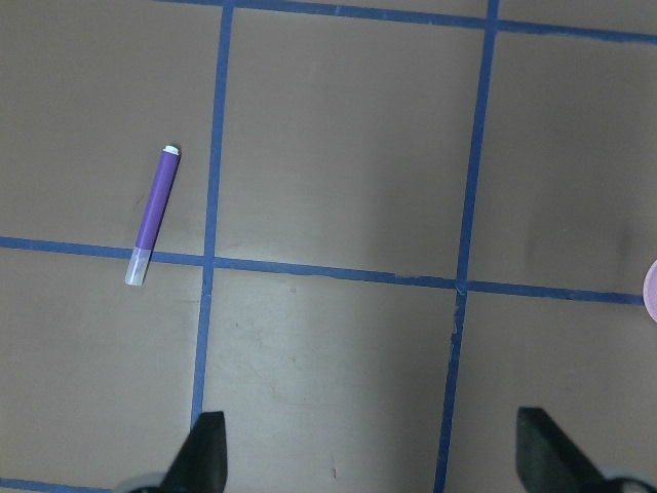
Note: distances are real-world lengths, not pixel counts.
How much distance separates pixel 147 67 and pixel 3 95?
0.450 ft

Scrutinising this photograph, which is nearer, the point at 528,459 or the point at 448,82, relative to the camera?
the point at 528,459

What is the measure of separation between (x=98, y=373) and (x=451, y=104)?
16.47 inches

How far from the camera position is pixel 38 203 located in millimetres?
446

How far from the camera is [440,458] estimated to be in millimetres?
459

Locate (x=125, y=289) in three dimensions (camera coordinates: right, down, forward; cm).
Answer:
(-19.4, 3.9, 45.1)

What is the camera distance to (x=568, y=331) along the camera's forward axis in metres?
0.45

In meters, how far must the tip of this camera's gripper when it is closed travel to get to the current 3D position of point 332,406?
0.31

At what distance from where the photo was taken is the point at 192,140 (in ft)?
1.45

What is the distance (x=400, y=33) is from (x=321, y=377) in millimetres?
327

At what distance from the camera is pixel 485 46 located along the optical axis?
43.1cm

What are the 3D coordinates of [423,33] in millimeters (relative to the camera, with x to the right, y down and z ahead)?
(84, -195, 431)

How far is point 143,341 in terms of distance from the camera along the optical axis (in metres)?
0.45

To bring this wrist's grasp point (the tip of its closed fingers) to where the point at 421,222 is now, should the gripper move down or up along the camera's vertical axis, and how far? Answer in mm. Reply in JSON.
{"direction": "up", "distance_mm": 82}

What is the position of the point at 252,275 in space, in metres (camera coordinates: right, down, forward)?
(-0.075, 0.026, 0.449)

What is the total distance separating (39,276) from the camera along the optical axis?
451 mm

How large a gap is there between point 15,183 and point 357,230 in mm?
323

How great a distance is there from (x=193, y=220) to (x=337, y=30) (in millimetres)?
218

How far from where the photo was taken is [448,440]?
18.01 inches

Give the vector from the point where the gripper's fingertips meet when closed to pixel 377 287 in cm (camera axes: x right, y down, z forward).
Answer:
(3.1, -2.1, 28.8)

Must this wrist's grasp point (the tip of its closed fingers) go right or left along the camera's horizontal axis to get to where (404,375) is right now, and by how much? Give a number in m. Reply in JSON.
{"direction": "right", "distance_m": 0.058}

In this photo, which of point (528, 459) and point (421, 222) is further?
point (421, 222)

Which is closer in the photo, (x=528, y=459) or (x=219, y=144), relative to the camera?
(x=528, y=459)

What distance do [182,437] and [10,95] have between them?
0.36 meters

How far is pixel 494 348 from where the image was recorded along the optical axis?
451 millimetres
